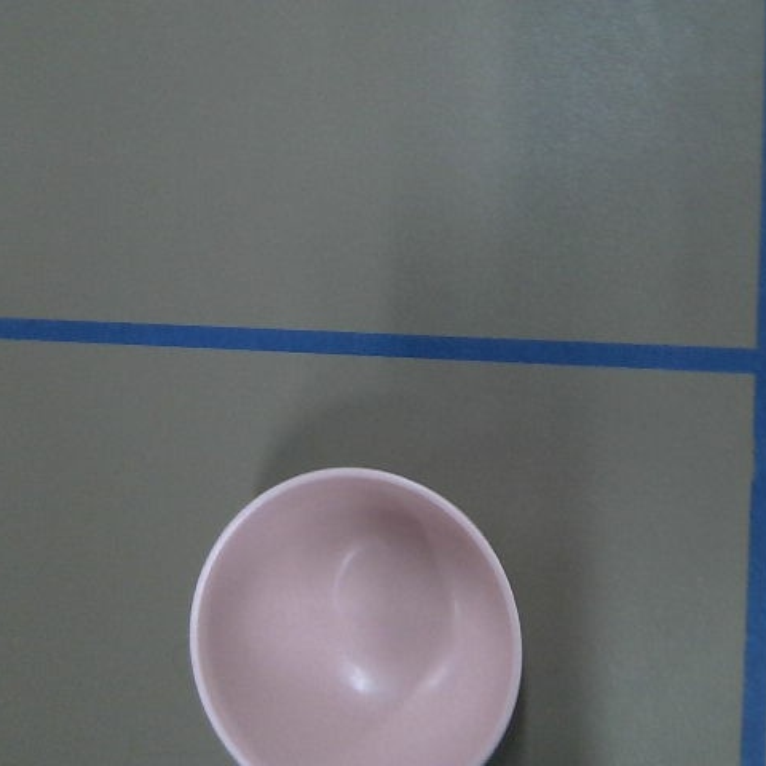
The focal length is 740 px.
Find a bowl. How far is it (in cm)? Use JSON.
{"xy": [355, 618], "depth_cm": 31.3}
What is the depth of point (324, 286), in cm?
32.8
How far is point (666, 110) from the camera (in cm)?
30.9
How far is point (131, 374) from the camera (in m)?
0.339
